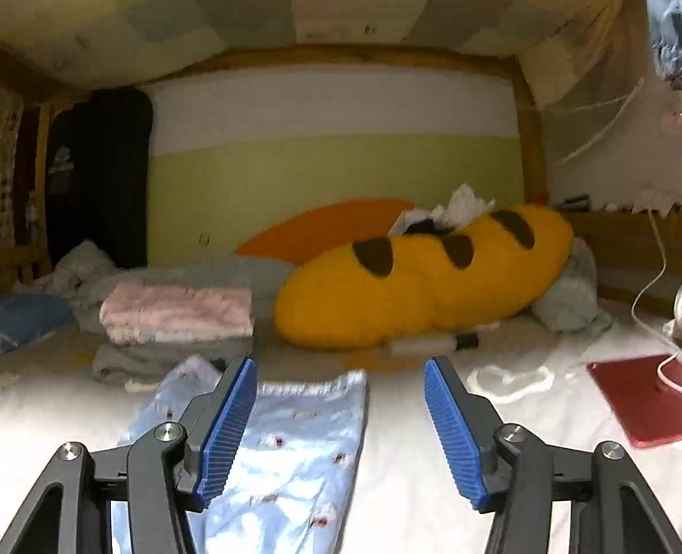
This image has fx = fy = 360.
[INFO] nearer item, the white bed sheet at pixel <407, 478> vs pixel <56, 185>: the white bed sheet at pixel <407, 478>
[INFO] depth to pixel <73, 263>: 102.7 cm
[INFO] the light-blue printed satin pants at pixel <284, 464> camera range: 31.9 cm
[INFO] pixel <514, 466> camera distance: 6.4 cm
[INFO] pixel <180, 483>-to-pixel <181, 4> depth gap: 55.2 cm
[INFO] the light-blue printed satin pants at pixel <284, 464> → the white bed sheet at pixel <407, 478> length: 12.2 cm
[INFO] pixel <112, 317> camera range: 53.1 cm
